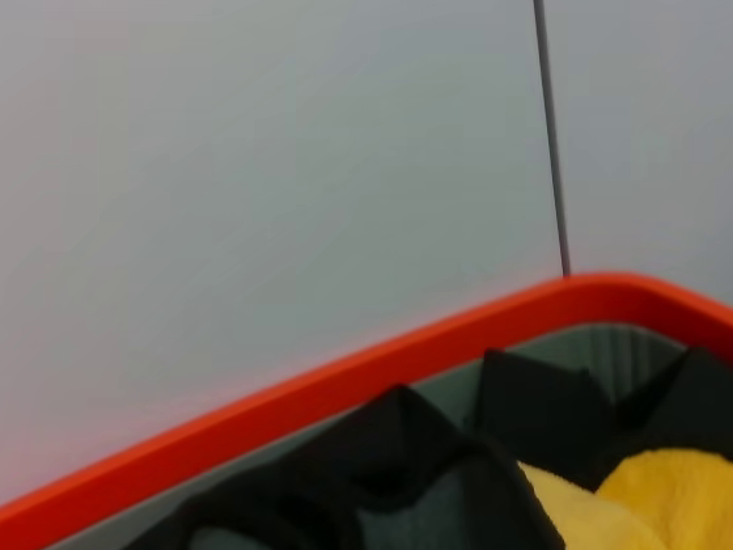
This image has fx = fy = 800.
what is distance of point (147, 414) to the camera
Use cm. 34.5
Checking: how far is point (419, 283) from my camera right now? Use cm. 37.6
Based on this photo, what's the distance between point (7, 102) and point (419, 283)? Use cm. 18.8
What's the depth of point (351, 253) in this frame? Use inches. 14.1
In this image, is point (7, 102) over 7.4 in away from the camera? yes
